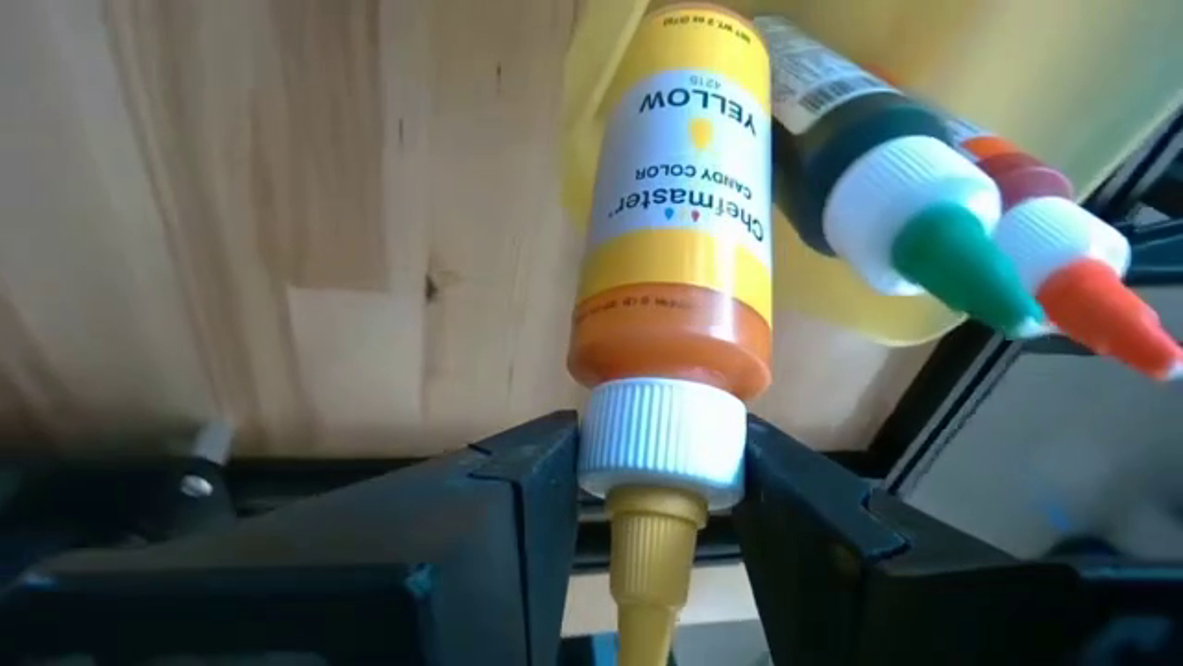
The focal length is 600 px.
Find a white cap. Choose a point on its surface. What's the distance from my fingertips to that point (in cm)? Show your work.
Where the fingertips would meet: at (662, 434), depth ~ 10.9 cm
White cap: at (662, 435), depth ~ 8.5 cm
Ahead = object depth - fingertip depth = 8.5 - 10.9 = -2.4 cm
Right of the fingertips ~ -0.2 cm
Down from the fingertips ~ -0.4 cm
Total distance = sqrt(ahead**2 + right**2 + down**2) = sqrt((-2.4)**2 + (-0.2)**2 + (-0.4)**2) = 2.4 cm
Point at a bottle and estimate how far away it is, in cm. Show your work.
Location: (671, 320)
Edges: (572, 332), (770, 337)
Size in pixels = sqrt((770 - 572)**2 + (337 - 332)**2) = 198 px
Actual size ~ 3.2 cm
Distance from the camera = focal length * actual size / size in pixels = 600 * 3.2 / 198 = 9.7 cm
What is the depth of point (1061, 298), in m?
0.118
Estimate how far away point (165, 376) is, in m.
0.212
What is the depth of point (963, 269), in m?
0.097
